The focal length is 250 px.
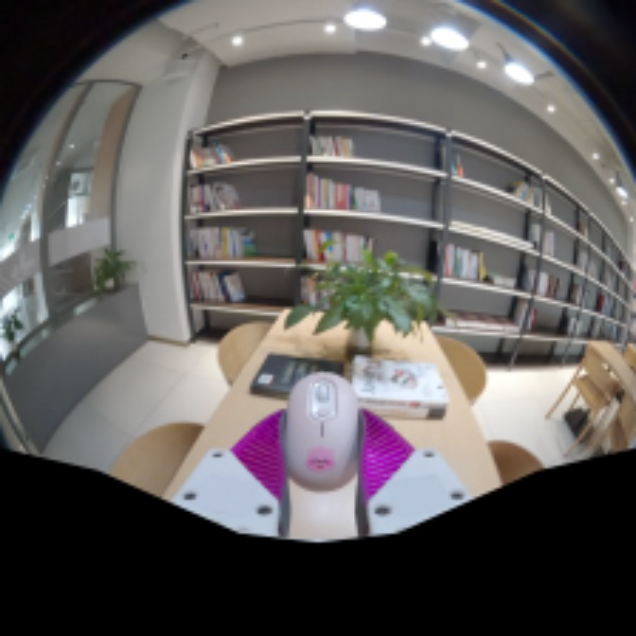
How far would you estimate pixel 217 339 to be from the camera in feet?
7.817

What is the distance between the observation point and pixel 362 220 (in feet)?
6.562

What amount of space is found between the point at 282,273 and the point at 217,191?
3.238ft

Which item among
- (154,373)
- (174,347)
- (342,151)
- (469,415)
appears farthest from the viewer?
(174,347)

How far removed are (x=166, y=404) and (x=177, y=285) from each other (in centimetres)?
110.0

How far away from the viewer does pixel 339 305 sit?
2.316 ft

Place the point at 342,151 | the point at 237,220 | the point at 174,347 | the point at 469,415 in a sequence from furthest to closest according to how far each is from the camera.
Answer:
the point at 174,347, the point at 237,220, the point at 342,151, the point at 469,415

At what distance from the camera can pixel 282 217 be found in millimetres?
2072

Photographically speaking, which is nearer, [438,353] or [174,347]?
[438,353]

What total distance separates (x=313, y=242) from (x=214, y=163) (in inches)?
47.05

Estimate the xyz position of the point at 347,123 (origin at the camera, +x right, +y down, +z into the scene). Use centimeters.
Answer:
(24.6, -163.2, 160.2)

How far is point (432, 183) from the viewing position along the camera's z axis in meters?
1.748

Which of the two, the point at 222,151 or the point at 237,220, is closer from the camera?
the point at 222,151

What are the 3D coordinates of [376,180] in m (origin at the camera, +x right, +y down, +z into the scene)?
(0.486, -1.155, 1.830)

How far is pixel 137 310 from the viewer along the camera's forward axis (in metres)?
2.120

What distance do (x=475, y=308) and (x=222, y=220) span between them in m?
2.639

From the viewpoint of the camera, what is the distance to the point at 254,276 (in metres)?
2.318

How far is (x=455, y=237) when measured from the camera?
6.199 ft

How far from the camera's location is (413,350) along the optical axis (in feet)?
2.975

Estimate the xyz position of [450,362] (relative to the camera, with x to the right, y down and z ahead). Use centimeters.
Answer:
(59.5, 20.2, 100.1)

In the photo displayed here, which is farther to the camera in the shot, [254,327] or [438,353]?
[254,327]

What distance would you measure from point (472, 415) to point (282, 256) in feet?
6.294

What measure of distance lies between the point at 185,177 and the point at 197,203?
0.939 feet
